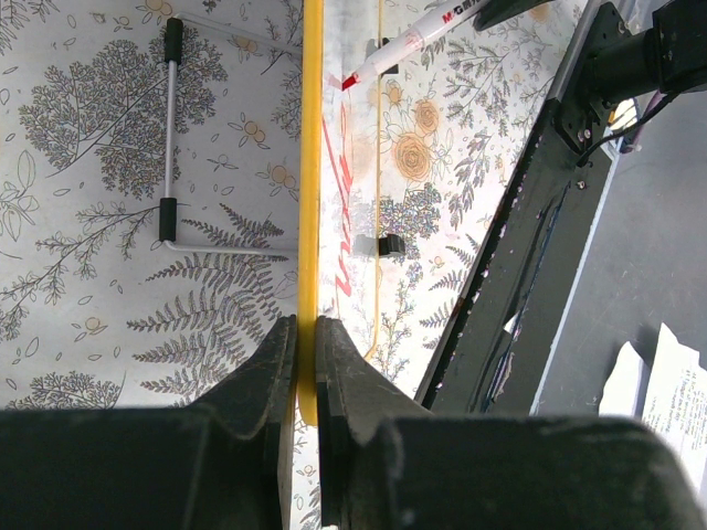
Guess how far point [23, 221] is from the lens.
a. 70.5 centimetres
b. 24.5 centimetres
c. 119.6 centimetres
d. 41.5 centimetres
b
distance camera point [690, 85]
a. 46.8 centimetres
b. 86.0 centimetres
a
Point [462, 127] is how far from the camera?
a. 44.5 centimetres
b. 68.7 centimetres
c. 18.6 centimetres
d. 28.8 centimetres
a
